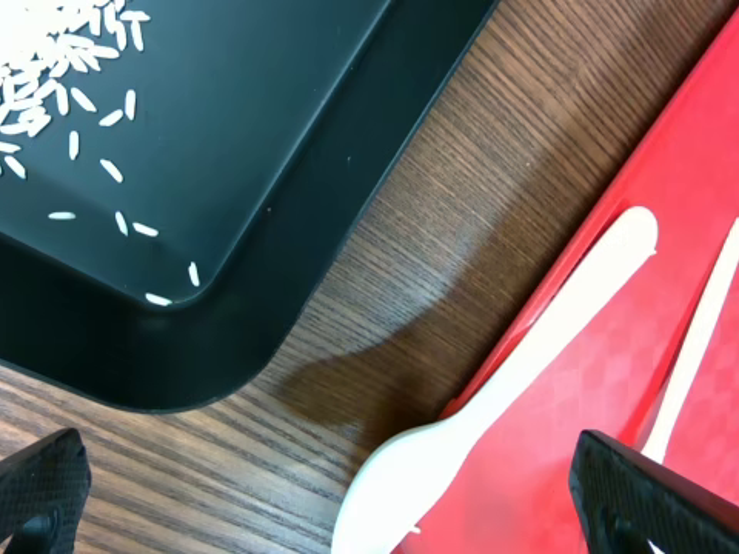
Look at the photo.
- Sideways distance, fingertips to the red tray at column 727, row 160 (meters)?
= 0.151 to the right
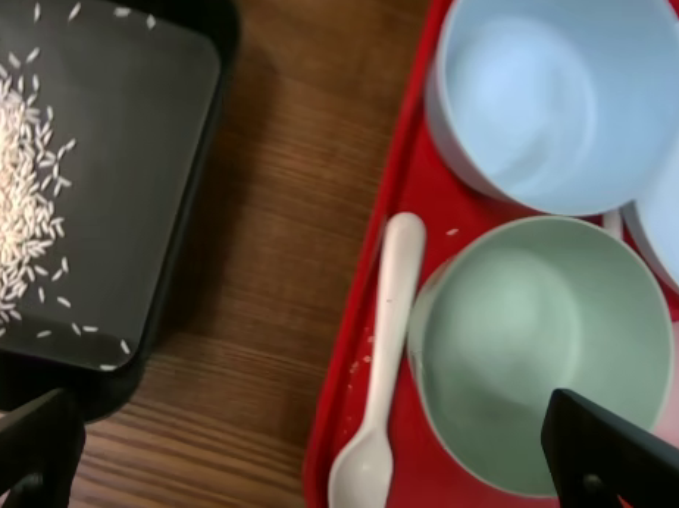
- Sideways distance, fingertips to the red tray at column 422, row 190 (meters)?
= 0.053 to the right
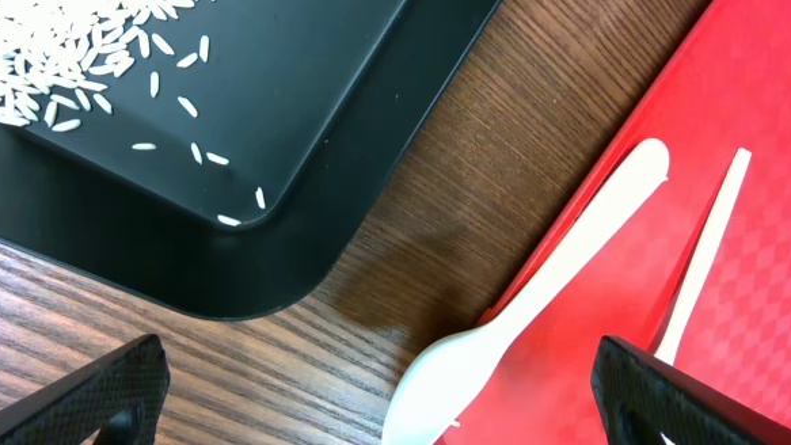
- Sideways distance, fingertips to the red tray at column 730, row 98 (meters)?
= 0.151 to the right
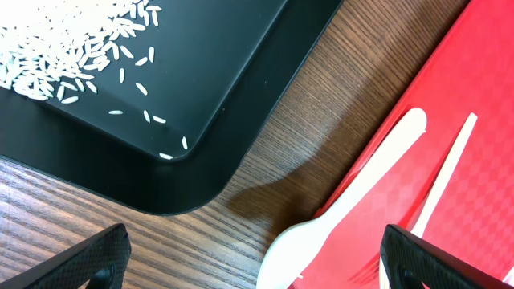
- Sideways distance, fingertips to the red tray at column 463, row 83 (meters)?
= 0.151 to the right
